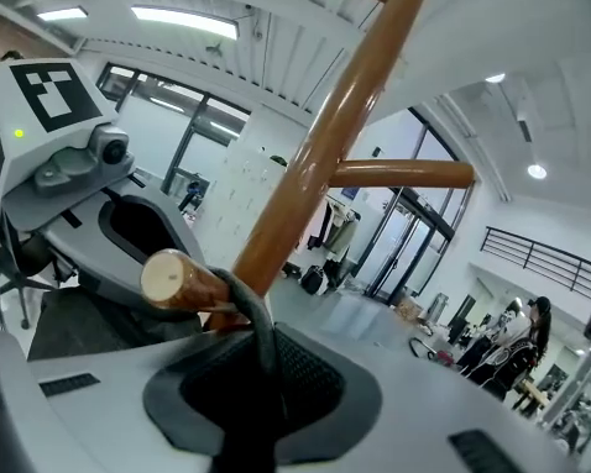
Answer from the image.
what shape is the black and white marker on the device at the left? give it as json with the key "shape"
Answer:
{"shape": "square"}
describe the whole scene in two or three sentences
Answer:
a shiny brown wooden pole with pegs sticking out leans across the view, with a dark cord-like loop near its lower peg and a grey gripper device in front. on the left is another grey and white device with a black and white square marker on it. behind them is a bright indoor space with large windows, clothes hanging on a rack, a railing up high and people on the right.
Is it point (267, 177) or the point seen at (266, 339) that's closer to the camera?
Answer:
The point seen at (266, 339)
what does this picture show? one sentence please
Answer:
a close view of a grey gripper device by a brown wooden stand with pegs, inside a bright, high-ceilinged room with people in the background.
